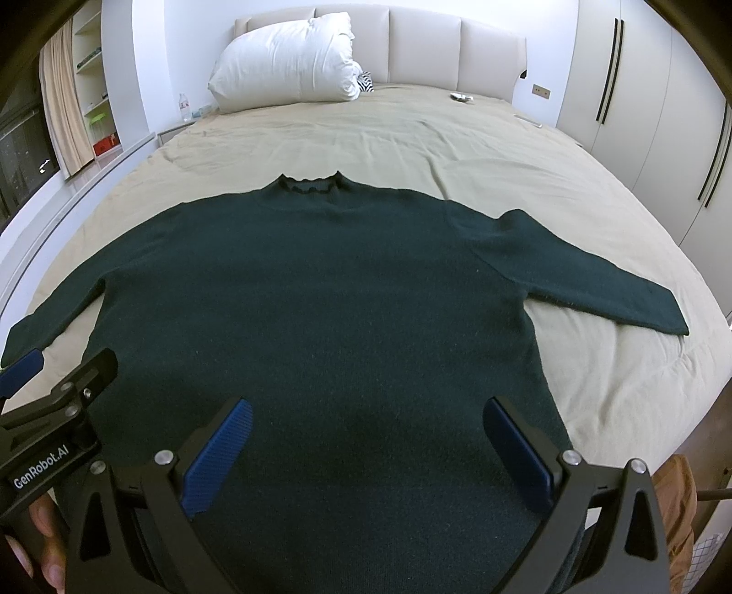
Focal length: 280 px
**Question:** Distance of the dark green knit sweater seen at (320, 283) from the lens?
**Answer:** about 0.245m

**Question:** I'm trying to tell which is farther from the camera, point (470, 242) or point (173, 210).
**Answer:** point (173, 210)

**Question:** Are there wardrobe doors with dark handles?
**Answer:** Yes, on the right.

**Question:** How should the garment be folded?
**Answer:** Smooth it flat, fold the sleeves inward, then fold up the hem.

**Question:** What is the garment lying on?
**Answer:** A bed with a beige cover.

